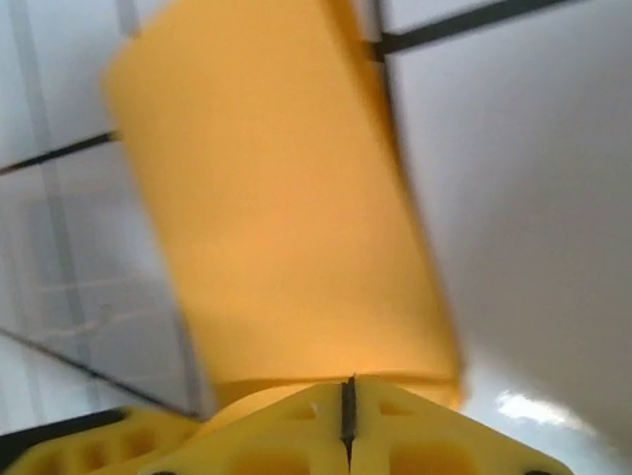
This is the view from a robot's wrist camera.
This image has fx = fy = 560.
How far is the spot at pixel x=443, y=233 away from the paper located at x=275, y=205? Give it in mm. 48 millimeters
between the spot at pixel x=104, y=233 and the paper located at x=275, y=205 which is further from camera the spot at pixel x=104, y=233
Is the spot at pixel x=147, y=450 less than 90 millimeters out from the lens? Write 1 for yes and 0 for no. 0
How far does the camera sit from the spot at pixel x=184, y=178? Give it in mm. 164 millimeters
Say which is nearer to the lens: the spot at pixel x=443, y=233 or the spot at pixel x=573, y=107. the spot at pixel x=573, y=107
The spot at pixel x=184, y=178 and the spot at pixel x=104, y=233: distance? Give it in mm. 73 millimeters
